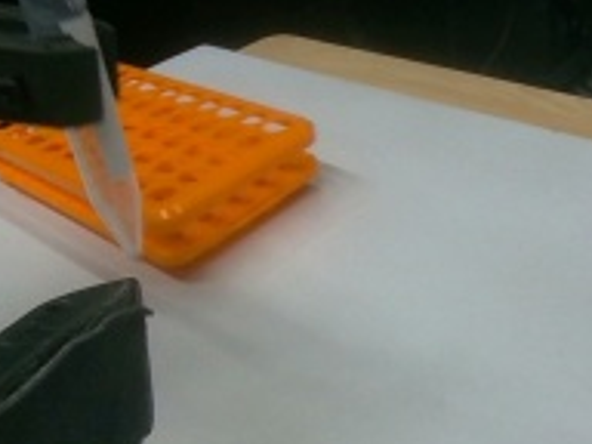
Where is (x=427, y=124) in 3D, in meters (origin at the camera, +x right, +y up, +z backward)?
(0.098, 0.072, -0.495)

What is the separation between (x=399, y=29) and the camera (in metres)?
1.704

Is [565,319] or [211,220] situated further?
[211,220]

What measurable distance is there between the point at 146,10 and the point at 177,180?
1.077 meters

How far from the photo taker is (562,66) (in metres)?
1.759

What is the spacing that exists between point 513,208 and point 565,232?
0.039 metres

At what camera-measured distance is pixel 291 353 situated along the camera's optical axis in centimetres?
32.9

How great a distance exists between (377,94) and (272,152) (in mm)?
178

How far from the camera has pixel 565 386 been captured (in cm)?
27.5

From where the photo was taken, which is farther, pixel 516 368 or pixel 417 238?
pixel 417 238

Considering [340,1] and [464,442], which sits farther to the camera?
[340,1]

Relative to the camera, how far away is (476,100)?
558 millimetres

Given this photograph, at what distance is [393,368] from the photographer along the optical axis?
0.306 m

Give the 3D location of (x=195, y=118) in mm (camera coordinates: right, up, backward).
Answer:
(-62, 66, -458)

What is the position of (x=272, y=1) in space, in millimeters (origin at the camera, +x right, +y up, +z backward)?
(-46, 524, -1666)

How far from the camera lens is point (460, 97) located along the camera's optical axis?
0.566 m

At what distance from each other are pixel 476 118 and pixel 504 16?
118.3 centimetres

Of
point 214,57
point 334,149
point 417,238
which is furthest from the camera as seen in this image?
point 214,57

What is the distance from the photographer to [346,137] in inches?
19.76

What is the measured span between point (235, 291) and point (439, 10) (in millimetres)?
1412

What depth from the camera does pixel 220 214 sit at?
1.321 feet

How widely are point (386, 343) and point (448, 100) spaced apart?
30.7 centimetres

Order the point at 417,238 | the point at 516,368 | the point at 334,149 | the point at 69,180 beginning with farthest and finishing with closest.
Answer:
the point at 334,149, the point at 69,180, the point at 417,238, the point at 516,368
